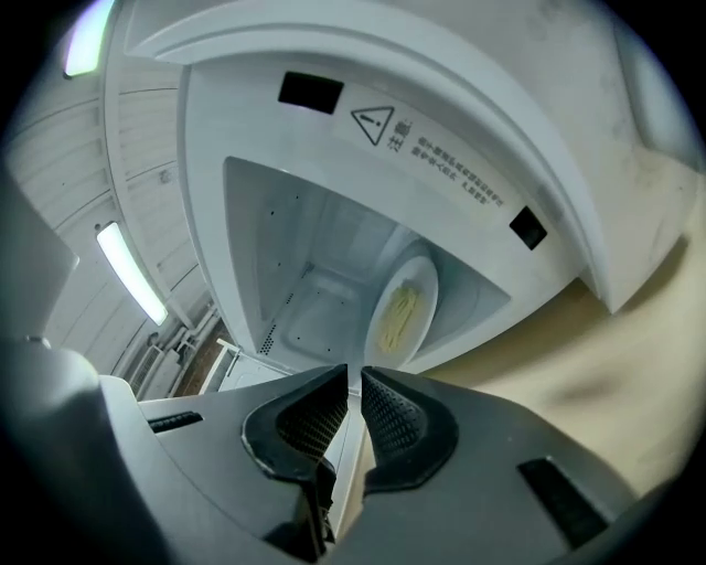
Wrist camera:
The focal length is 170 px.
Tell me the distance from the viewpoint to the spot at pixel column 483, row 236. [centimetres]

6.5 centimeters

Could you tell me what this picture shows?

A wide, round-edged view past two dark gripper jaws shows an open white microwave with a white dish of pale yellow strips in it, and bright lights on a pale slatted surface to the left.

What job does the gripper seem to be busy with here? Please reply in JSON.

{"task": "putting a dish of food into a microwave or taking it out"}

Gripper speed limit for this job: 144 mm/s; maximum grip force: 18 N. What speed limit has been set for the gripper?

144 mm/s

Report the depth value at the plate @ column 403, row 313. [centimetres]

17.3 centimeters

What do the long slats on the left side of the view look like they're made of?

They look like painted wooden boards or panels in a pale colour.

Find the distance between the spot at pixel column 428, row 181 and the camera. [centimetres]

5.5 centimeters

